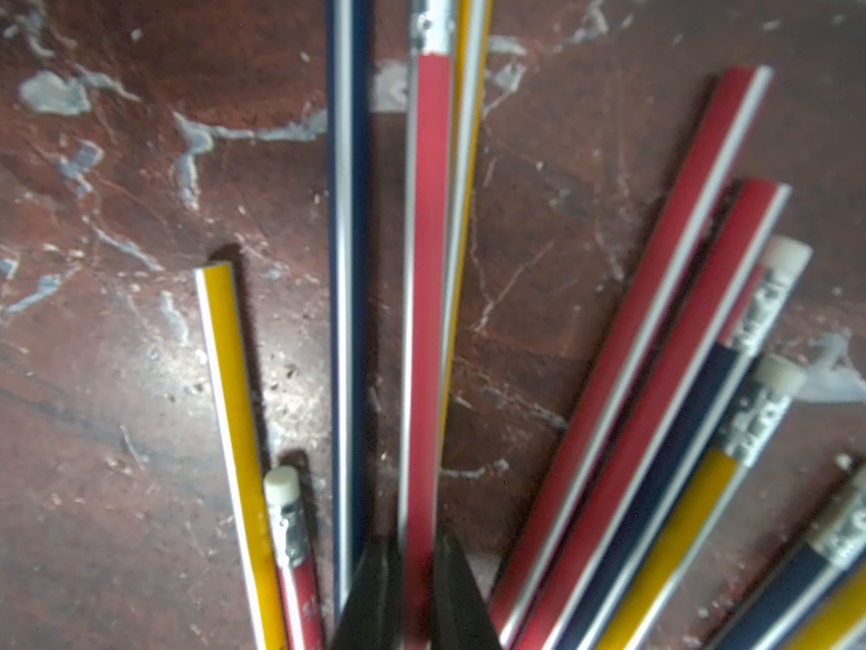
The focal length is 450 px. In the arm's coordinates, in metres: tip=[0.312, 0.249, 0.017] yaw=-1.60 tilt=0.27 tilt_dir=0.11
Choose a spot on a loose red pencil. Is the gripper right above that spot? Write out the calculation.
Loose red pencil: pixel (306, 600)
Going straight down, the gripper lands at: (413, 558)
Error right in the picture ≈ -0.024 m
Error up in the picture ≈ -0.013 m
Picture right, in the arm's axes = (cos(yaw), sin(yaw)) = (cos(-1.60), sin(-1.60)) = (-0.029, -1.000)
Picture up, in the arm's axes = (-sin(yaw), cos(yaw)) = (1.000, -0.029)
Move = error right × picture right + error up × picture up = -0.024 × (-0.029, -1.000) + (-0.013) × (1.000, -0.029) = (-0.012, 0.024) m
Goal = tip + move = (0.312, 0.249) + (-0.012, 0.024) = (0.300, 0.273) m
Length of the move = √((-0.012)² + 0.024²) = 0.027 m
Lined up (within 0.02 m)? 0.027 ≥ 0.02, so no
